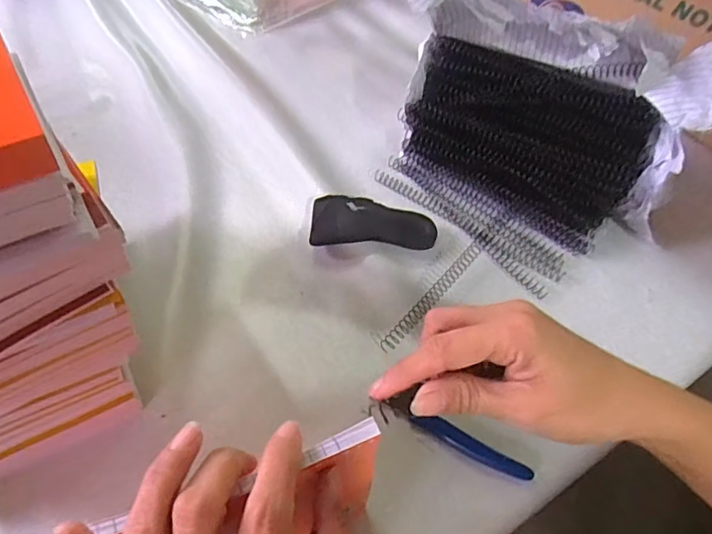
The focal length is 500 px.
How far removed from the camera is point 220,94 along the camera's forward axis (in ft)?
1.986

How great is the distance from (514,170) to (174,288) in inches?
13.49

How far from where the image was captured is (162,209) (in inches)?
19.70

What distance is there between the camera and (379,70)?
0.661m

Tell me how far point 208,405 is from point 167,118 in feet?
1.174

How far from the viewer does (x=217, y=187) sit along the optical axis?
52.0 cm

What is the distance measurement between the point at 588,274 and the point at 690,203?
0.514 feet

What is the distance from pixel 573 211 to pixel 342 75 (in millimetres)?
353

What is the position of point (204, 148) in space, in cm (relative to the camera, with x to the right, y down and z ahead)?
(-16.7, -13.0, 55.1)

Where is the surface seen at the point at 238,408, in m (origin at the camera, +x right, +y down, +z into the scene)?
(-0.089, 0.107, 0.378)

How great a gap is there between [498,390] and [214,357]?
24.5 cm

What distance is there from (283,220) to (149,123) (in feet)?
0.715

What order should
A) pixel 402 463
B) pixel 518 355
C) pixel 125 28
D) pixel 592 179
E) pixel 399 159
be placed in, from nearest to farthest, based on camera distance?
pixel 518 355, pixel 402 463, pixel 592 179, pixel 399 159, pixel 125 28

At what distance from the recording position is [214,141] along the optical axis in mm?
558

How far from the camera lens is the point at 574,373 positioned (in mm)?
234

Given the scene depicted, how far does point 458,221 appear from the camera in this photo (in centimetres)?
50.0

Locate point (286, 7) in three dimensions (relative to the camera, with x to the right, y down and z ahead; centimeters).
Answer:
(-10.0, -37.3, 71.7)

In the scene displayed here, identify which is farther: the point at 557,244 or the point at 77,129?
the point at 77,129

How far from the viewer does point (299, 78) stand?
650mm

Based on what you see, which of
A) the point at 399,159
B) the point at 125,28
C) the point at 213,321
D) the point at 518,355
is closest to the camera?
the point at 518,355

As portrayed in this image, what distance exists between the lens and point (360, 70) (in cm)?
66.4

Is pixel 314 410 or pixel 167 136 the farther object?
pixel 167 136
